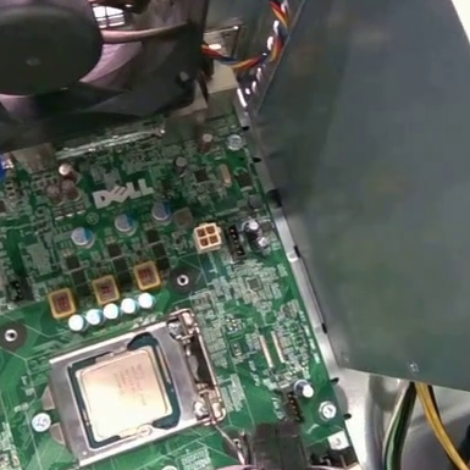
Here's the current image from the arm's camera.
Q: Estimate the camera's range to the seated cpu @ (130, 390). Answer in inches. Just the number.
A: 7.9
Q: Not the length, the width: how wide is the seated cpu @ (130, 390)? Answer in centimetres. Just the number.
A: 4.6
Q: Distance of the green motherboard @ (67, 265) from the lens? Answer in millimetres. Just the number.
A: 211
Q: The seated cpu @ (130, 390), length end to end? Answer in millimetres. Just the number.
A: 65
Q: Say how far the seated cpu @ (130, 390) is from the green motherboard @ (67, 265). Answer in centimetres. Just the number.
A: 6.0
